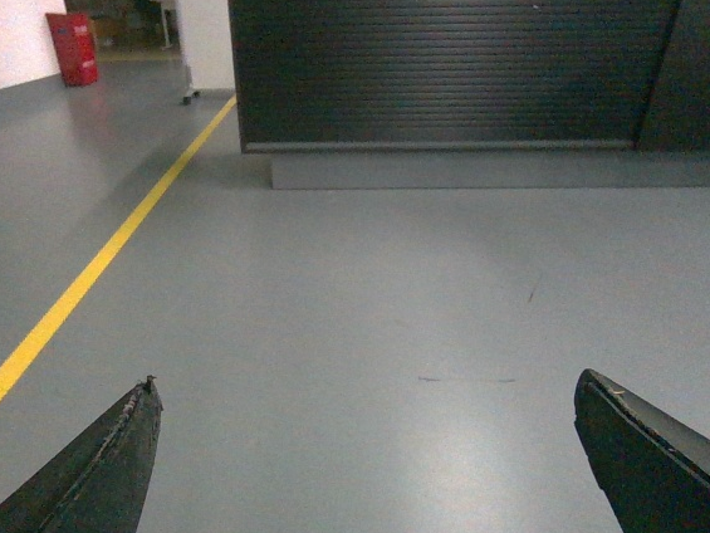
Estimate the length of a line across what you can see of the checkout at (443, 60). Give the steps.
Physical span ≈ 125.6 cm
Opposite edges: (234, 60), (656, 60)
Span in pixels = 656 − 234 = 422 px
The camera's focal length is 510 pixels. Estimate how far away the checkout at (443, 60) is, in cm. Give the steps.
Distance = focal length × physical span / span in pixels = 510 × 125.6 / 422 = 151.8 cm
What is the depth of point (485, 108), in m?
1.578
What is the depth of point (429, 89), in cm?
155.9
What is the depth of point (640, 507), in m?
0.082
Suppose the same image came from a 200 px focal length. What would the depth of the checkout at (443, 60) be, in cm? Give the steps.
Distance = focal length × physical span / span in pixels = 200 × 125.6 / 422 = 59.5 cm
